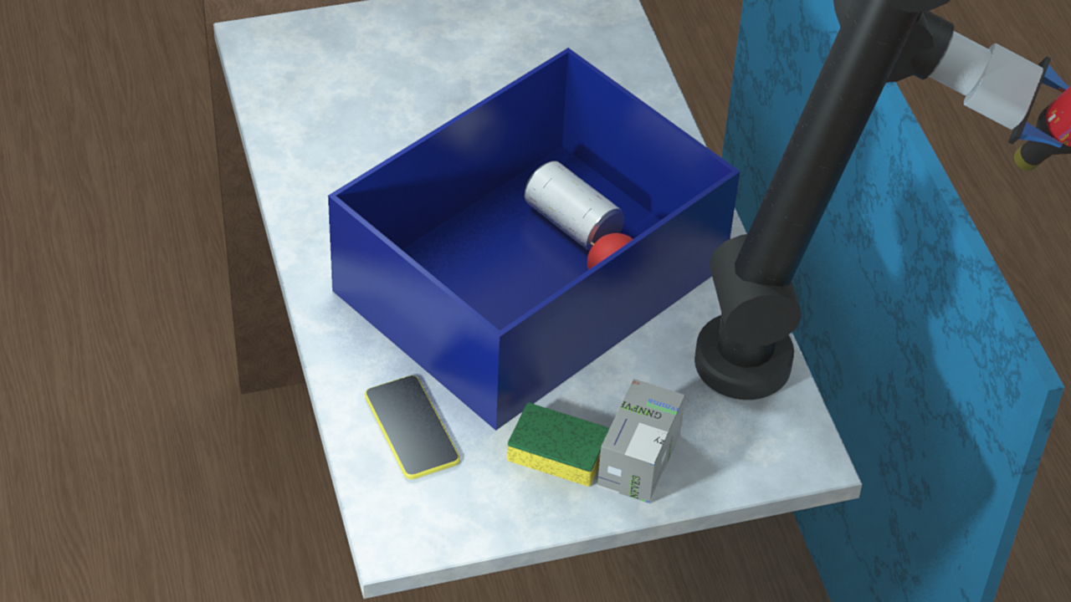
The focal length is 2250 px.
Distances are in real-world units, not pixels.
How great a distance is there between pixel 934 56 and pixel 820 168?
0.575 ft

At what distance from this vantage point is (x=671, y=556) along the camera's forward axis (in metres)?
3.540

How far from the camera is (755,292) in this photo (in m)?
2.583

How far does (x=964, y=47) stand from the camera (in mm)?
2469

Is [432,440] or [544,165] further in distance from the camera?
[544,165]

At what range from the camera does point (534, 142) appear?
2930 millimetres

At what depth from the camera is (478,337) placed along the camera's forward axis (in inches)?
101.36

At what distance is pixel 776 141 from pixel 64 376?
4.135 ft

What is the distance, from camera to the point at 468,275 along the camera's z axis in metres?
2.824

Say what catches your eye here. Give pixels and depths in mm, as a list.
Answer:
- phone (412, 427): 2650 mm
- box (641, 441): 2563 mm

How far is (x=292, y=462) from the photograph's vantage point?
11.932 feet

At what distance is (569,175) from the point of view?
9.383ft

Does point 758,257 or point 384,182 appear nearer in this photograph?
point 758,257

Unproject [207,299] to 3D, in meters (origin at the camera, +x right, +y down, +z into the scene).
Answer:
(-0.564, -0.002, 3.866)

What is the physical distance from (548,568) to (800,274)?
0.613 meters

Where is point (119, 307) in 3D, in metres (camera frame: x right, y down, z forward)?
(-0.713, 0.011, 3.847)

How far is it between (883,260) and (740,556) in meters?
0.718

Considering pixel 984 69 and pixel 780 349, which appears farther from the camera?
pixel 780 349
